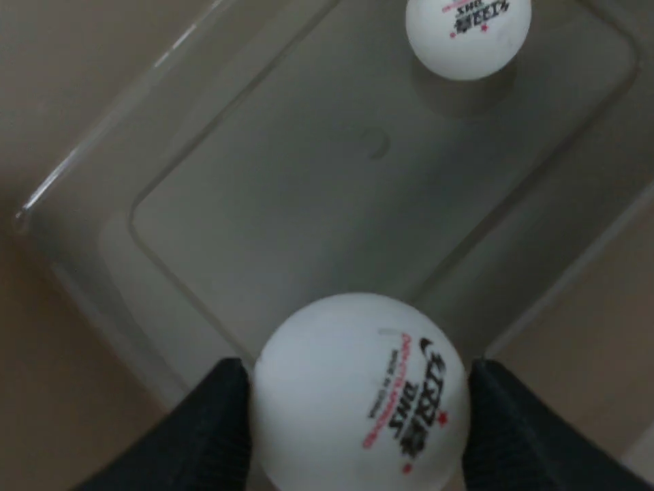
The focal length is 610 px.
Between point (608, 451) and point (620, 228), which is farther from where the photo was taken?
point (620, 228)

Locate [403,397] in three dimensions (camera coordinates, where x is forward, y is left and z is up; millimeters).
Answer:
(98, -12, -24)

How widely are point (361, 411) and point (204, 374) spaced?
0.14 metres

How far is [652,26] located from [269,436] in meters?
0.20

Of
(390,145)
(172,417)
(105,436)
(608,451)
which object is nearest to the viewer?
(172,417)

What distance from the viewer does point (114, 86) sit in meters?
0.23

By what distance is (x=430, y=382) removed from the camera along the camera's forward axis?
0.10m

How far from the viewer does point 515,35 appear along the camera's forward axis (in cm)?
19.2

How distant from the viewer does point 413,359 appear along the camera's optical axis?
102 mm

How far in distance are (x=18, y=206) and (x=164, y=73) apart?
7.5 cm

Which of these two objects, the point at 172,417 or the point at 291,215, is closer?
the point at 172,417

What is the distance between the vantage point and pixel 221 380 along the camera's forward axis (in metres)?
0.11

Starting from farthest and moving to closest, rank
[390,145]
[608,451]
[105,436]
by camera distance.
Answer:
[390,145], [105,436], [608,451]

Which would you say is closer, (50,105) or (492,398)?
(492,398)

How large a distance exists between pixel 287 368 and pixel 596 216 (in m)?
0.14

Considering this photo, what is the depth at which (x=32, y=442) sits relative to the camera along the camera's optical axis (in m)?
0.18

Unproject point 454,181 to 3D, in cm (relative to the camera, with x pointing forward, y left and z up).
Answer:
(21.5, -4.5, 2.3)

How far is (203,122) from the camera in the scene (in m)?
0.23

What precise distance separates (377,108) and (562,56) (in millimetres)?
66

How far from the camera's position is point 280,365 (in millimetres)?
105

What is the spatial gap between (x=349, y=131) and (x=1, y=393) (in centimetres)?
14.0

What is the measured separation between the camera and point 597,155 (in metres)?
0.21

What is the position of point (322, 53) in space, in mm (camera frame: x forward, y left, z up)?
(229, 2, 71)
